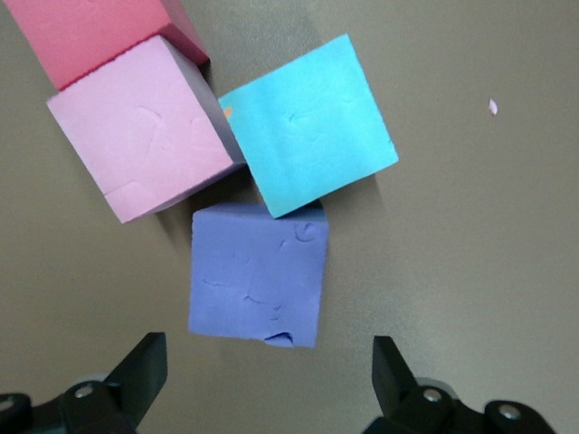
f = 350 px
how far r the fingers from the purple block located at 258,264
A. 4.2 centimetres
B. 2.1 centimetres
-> A. 4.2 centimetres
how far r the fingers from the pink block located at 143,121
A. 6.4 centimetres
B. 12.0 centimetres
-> B. 12.0 centimetres
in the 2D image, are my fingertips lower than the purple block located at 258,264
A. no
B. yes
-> B. yes
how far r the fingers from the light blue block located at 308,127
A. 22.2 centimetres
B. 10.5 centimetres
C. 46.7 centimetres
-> B. 10.5 centimetres
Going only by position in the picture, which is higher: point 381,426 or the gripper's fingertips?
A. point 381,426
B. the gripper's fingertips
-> B. the gripper's fingertips
